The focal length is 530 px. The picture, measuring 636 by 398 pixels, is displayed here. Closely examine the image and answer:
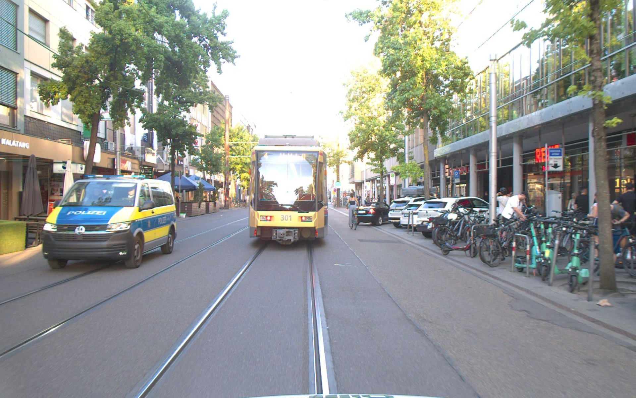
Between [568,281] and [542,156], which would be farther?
[542,156]

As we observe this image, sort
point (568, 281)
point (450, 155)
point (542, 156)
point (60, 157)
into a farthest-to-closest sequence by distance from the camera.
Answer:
point (450, 155) > point (60, 157) > point (542, 156) > point (568, 281)

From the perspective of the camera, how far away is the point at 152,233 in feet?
41.5

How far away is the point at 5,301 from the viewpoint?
8.20 meters

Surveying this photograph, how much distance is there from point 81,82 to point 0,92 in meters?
5.10

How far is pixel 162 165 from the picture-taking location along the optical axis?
146 ft

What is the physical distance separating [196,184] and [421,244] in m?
28.2

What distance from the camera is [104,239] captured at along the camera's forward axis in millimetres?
11252

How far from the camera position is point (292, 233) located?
1511 cm

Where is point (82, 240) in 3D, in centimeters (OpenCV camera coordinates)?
(-503, 89, 1118)

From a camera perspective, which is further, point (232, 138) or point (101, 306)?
point (232, 138)

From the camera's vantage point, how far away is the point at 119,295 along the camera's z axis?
8.67 metres

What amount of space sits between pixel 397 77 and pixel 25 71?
18.0 metres

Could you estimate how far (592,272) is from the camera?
34.0 feet

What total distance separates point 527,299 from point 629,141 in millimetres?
10717

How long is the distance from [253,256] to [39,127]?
1963cm

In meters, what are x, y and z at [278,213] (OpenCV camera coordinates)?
(-1.27, 0.49, 15.33)

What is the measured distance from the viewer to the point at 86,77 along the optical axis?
22136 millimetres

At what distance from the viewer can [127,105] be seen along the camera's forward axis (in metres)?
25.8

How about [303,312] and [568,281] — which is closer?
[303,312]

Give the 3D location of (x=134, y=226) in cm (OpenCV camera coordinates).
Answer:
(-409, 64, 1160)

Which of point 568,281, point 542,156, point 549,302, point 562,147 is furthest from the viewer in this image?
point 542,156

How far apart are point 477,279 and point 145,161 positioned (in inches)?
1235
